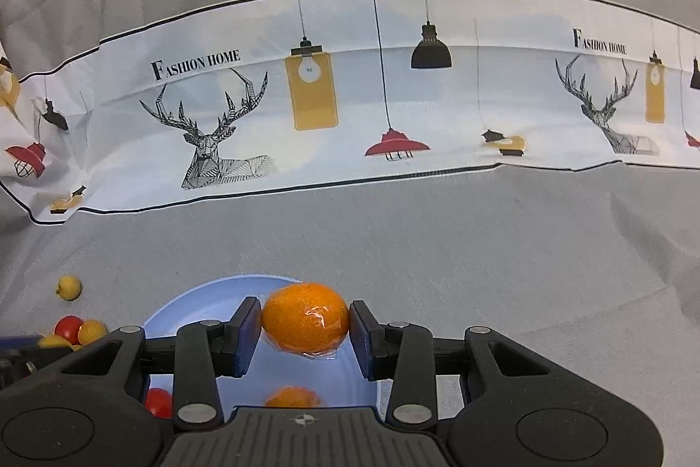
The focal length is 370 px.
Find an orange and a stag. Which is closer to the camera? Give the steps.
Orange: pixel (304, 316), depth: about 13.1 cm
Stag: pixel (207, 168), depth: about 47.6 cm
Depths: 13.1 < 47.6
Answer: orange
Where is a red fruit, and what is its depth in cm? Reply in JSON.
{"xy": [68, 327], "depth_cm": 28.1}
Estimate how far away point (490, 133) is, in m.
0.441
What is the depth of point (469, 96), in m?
0.461
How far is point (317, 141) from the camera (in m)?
0.474
